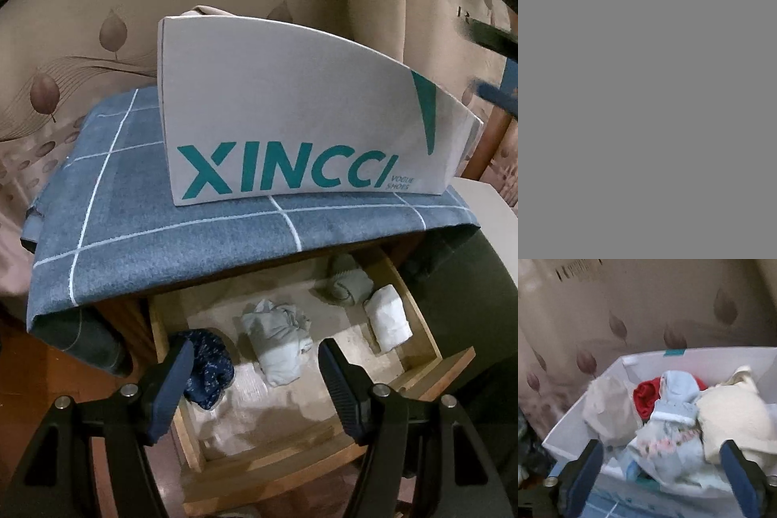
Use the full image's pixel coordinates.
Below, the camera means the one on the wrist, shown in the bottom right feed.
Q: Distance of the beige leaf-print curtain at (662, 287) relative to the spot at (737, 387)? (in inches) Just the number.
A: 11.3
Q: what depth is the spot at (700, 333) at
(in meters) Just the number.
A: 0.430
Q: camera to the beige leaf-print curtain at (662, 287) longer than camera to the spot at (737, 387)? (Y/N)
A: Y
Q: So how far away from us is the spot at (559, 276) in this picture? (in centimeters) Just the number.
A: 43.6
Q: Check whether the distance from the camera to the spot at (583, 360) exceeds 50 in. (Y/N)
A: N
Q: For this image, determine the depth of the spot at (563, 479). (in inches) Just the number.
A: 3.0
